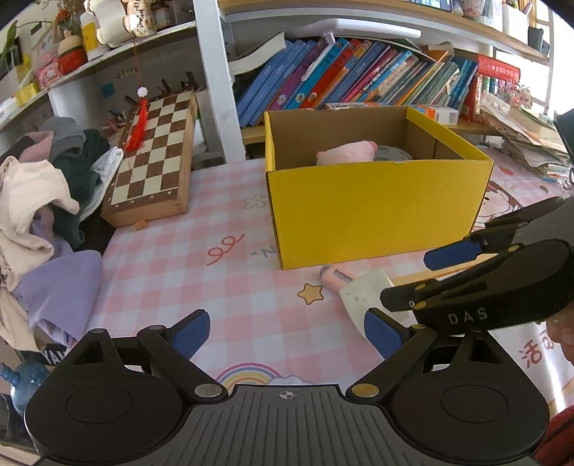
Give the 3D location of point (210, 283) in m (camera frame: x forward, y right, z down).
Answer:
(0.284, -0.085, 0.040)

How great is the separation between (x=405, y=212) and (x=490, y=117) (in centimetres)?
49.5

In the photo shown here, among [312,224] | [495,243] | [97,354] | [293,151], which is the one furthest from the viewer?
[293,151]

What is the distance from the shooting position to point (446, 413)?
0.04m

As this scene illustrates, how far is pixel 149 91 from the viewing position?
589 mm

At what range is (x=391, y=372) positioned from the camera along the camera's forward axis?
0.06 metres

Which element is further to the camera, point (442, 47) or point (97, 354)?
point (442, 47)

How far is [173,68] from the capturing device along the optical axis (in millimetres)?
569

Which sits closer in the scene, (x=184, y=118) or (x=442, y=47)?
(x=184, y=118)

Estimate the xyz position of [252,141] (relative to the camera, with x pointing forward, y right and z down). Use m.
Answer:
(0.510, -0.072, -0.214)

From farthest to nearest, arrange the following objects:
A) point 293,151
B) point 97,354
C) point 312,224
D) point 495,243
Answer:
point 293,151 → point 312,224 → point 495,243 → point 97,354

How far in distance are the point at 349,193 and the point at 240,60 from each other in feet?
1.25

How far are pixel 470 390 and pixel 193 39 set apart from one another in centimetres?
82.1

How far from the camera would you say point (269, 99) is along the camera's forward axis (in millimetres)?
508

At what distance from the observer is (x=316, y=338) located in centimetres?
22.5

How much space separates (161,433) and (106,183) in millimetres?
447

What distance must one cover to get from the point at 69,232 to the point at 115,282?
4.61 inches

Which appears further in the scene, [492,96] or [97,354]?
[492,96]

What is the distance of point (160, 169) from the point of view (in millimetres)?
370

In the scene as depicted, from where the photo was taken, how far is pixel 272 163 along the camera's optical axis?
0.23 meters

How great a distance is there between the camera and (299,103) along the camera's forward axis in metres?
0.52

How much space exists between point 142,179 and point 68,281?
19.9 cm

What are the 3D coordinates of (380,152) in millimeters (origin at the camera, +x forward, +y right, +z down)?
(407, 153, -158)
